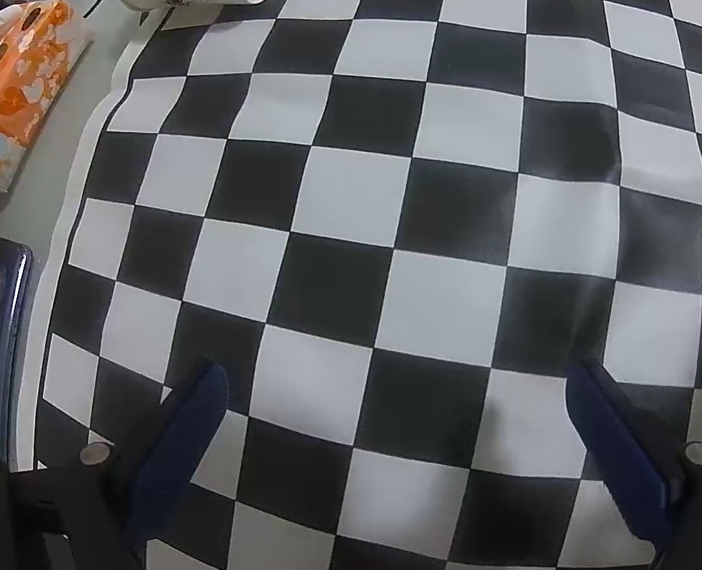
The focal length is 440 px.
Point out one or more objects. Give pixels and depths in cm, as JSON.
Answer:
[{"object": "checkered cloth", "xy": [428, 181], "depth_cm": 17.4}]

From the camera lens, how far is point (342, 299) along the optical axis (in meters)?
0.17

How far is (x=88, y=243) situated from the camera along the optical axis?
209 millimetres

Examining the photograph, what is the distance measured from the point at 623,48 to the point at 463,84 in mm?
90

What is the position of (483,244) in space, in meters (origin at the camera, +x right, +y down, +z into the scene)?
(0.051, -0.015, 0.164)

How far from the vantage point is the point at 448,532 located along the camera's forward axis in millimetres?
147

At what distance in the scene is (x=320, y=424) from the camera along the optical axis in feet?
0.54

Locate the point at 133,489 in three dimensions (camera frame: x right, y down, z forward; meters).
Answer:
(-0.042, 0.039, 0.070)

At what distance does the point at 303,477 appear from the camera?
0.535ft

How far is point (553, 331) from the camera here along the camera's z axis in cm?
15.3

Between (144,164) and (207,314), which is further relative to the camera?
(144,164)

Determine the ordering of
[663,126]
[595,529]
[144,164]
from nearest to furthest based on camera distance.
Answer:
[595,529]
[663,126]
[144,164]

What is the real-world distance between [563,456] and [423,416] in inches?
2.23

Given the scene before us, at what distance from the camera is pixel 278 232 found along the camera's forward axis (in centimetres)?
18.4

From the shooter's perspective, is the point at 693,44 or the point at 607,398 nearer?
the point at 607,398

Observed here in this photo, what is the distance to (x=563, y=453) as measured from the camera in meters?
0.14

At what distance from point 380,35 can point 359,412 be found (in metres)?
0.17

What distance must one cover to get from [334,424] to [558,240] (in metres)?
0.11
